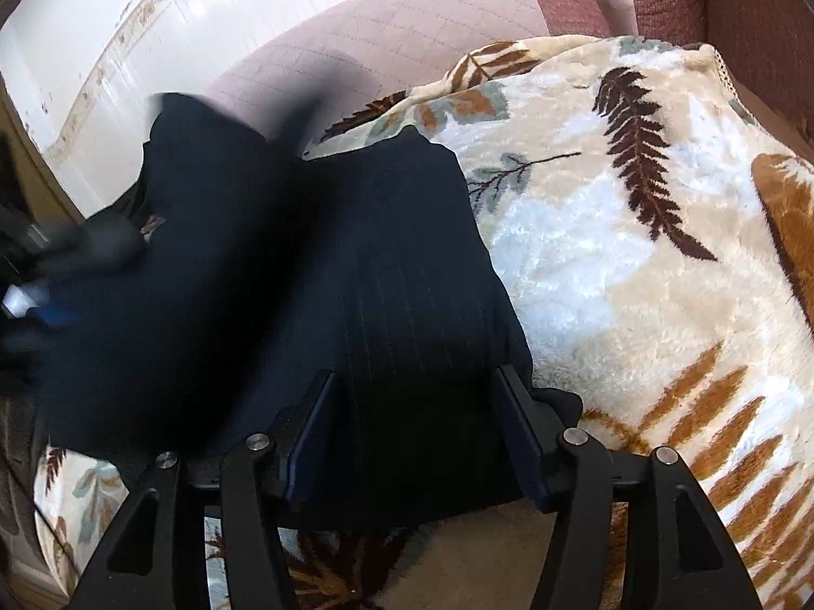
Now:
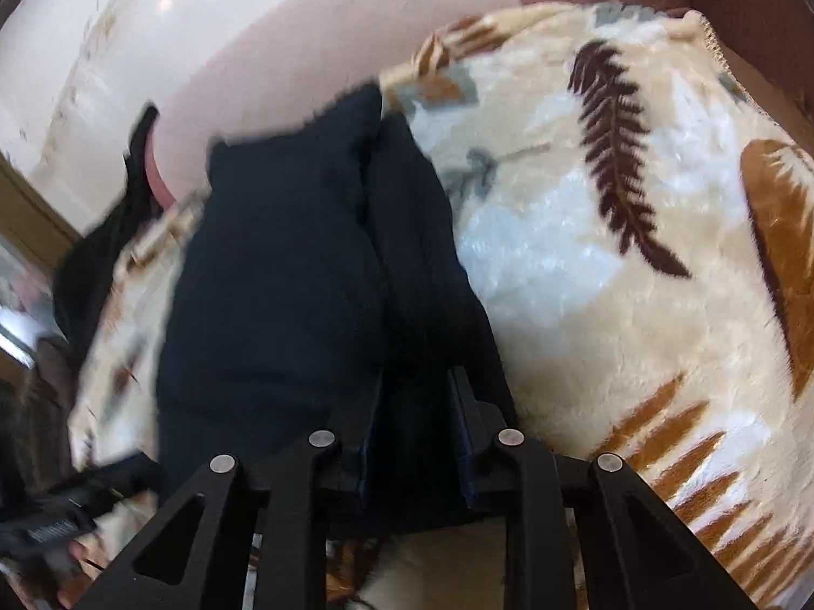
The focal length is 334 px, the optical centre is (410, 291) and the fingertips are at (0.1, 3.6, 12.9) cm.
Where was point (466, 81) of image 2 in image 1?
[497, 97]
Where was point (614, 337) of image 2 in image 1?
[654, 309]
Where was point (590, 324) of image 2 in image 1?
[631, 297]
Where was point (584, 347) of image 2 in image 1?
[628, 316]
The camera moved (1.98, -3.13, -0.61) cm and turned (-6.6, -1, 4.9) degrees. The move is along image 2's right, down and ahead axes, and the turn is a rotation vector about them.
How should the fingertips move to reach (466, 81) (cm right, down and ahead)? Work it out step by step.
In image 1: (497, 97)
Lens distortion: large, but it mostly cancels out here
Without the rotation = (497, 97) rotated by (6.6, 1, -4.9) degrees = (490, 33)
Shift in y = 33 - 81 = -48 px
Pixels from centre = 33 - 291 = -258 px
Depth = (focal length · move down - pixels from centre · move ahead) / shift = (334 · (-3.13) - (-258) · (-0.61)) / (-48) = (-1045.42 - 157.38) / (-48) = -1202.8 / (-48) = 25.1 cm
Right of the camera ≈ 4.9 cm
Down from the camera ≈ -18.6 cm
From the fingertips = (right, down, depth) - fingertips = (4.9, -18.6, 25.1) - (0.1, 3.6, 12.9) = (4.8, -22.2, 12.2) cm
Between the fingers? no
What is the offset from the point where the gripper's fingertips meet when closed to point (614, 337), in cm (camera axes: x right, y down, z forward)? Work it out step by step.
In image 1: (654, 309)
Lens distortion: too large to triangulate
Depth by eye ≈ 11.0 cm
Right of the camera ≈ 7.8 cm
Down from the camera ≈ 1.8 cm
From the fingertips = (right, down, depth) - fingertips = (7.8, 1.8, 11.0) - (0.1, 3.6, 12.9) = (7.7, -1.8, -1.9) cm
Between the fingers? no
